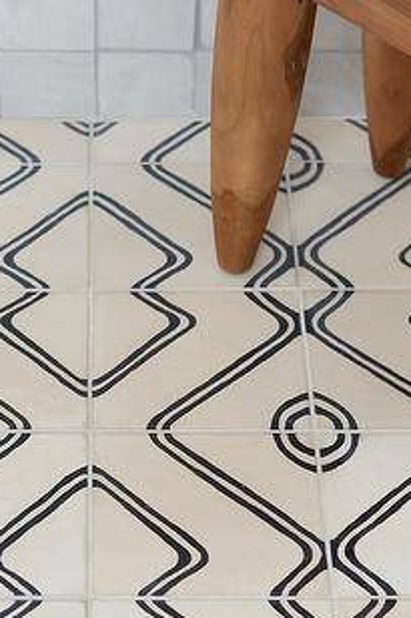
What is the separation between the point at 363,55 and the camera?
1998 mm

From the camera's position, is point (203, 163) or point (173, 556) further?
point (203, 163)

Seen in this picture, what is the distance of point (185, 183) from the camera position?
2049 millimetres

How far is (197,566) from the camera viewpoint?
1622 millimetres

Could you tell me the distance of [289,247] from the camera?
6.43 feet

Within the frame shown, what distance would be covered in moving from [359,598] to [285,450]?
0.62ft

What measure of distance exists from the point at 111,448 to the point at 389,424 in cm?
27

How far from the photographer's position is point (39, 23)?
6.71 ft

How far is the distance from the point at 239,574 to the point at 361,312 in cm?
38

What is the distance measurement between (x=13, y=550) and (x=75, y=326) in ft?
1.01

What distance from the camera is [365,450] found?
68.3 inches

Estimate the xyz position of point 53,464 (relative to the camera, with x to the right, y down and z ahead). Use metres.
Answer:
(-0.14, 0.15, 1.71)

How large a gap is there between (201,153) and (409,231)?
26cm

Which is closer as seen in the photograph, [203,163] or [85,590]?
[85,590]

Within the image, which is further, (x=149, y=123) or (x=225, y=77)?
(x=149, y=123)

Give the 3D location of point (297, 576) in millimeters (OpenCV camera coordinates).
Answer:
(81, 236, 1615)

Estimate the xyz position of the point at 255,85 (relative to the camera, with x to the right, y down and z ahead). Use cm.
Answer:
(5, -22, 176)

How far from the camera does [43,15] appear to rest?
2039mm

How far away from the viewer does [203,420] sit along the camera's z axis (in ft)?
5.77

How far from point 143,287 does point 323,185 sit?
0.88ft

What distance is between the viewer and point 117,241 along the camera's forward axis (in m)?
1.96
